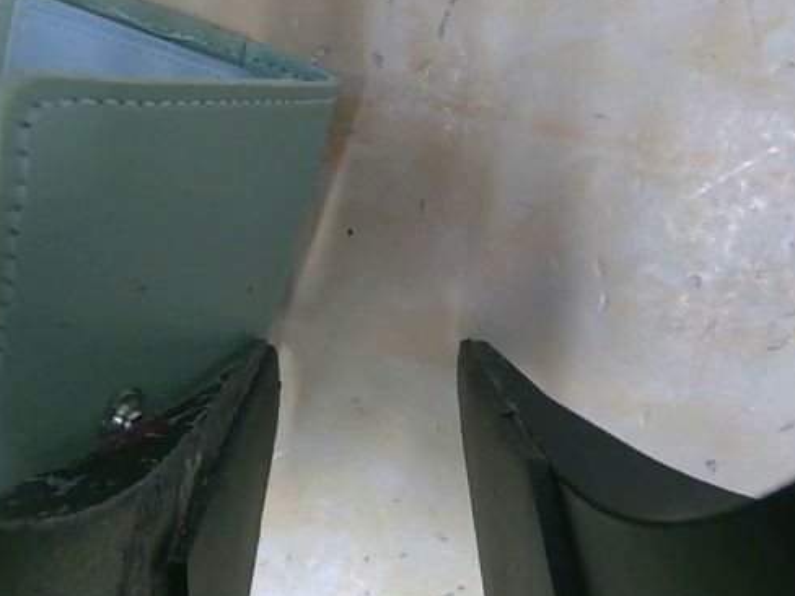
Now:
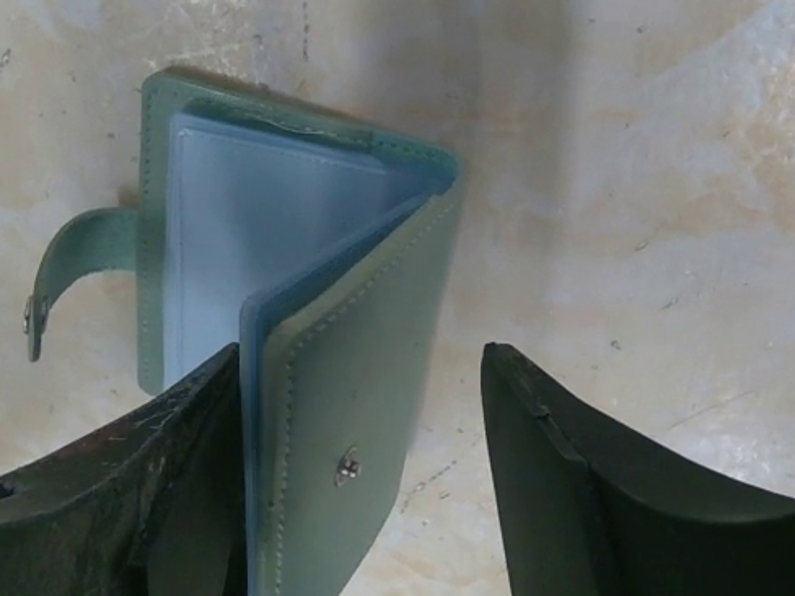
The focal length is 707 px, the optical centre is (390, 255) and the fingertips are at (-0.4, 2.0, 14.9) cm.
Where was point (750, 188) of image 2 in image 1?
out of view
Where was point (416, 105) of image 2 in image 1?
[555, 118]
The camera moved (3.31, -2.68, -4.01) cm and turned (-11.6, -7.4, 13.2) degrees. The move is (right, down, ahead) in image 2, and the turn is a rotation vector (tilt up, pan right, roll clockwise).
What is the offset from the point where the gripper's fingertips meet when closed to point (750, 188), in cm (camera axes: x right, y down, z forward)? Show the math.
Match in image 1: out of view, so can't triangulate
Depth ≈ 15.3 cm
Right of the camera = (x - centre x) · depth / focal length = (750 - 390) · 15.3 / 707 = 7.8 cm
Down from the camera = (y - centre y) · depth / focal length = (188 - 255) · 15.3 / 707 = -1.4 cm
From the fingertips = (right, down, depth) - fingertips = (7.8, -1.4, 15.3) - (-0.4, 2.0, 14.9) = (8.2, -3.4, 0.4) cm
If I closed now, would that point be between the fingertips? no
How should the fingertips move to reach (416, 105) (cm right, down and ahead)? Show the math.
Match in image 1: (555, 118)
Lens distortion: small
Corrected for the turn = (555, 118) rotated by (11.6, 7.4, -13.2) degrees = (612, -97)
Disparity in y = -97 - 105 = -202 px
Pixels from centre = -97 - 255 = -352 px
Depth = (focal length · move down - pixels from centre · move ahead) / disparity = (707 · (-2.68) - (-352) · (-4.01)) / (-202) = (-1894.76 - 1411.52) / (-202) = -3306.28 / (-202) = 16.4 cm
Right of the camera = (x - centre x) · depth / focal length = (416 - 390) · 16.4 / 707 = 0.6 cm
Down from the camera = (y - centre y) · depth / focal length = (105 - 255) · 16.4 / 707 = -3.5 cm
From the fingertips = (right, down, depth) - fingertips = (0.6, -3.5, 16.4) - (-0.4, 2.0, 14.9) = (1.0, -5.5, 1.5) cm
If I closed now, would that point be between the fingertips? no
